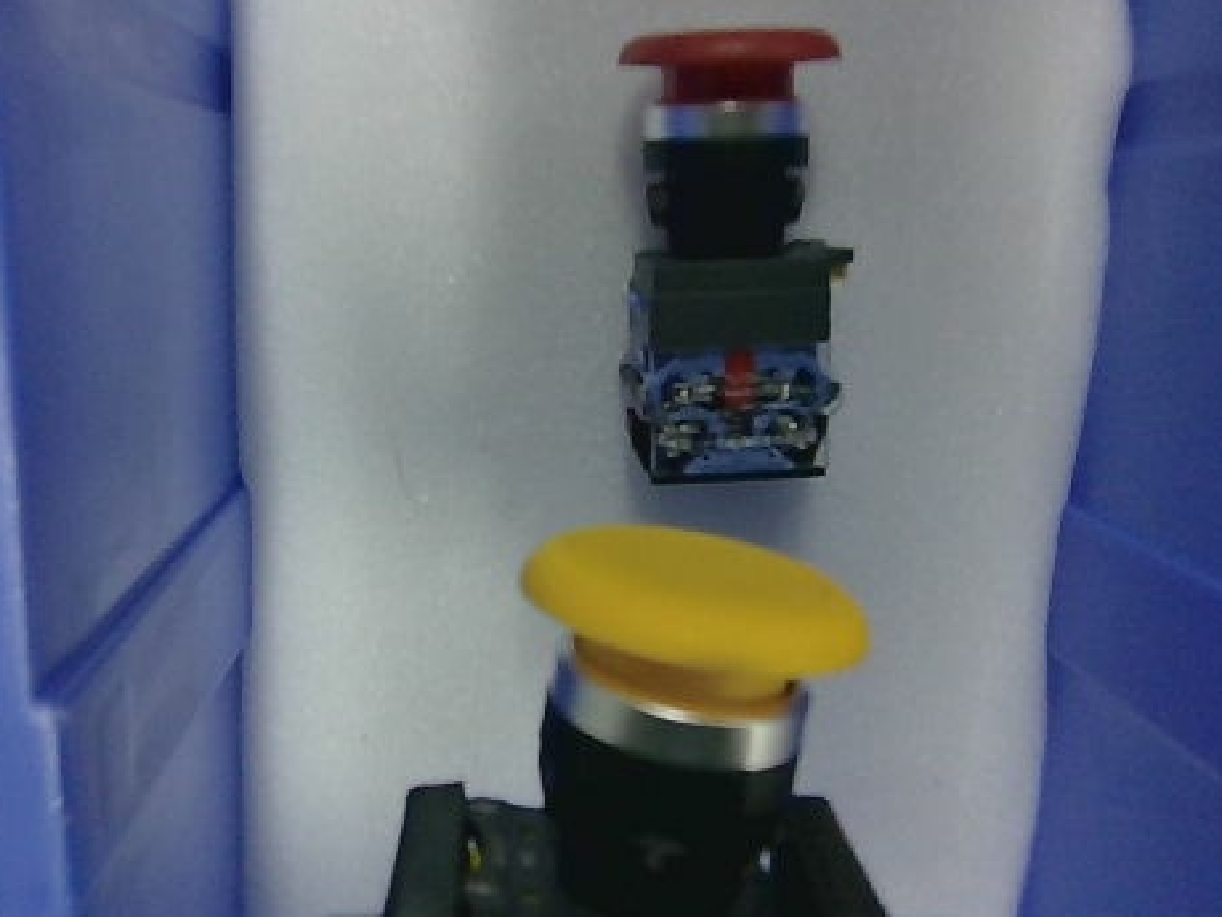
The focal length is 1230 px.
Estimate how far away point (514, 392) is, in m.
0.247
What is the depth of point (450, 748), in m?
0.260
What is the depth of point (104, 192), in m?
0.168
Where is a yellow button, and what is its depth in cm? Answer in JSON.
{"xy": [684, 599], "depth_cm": 14.0}
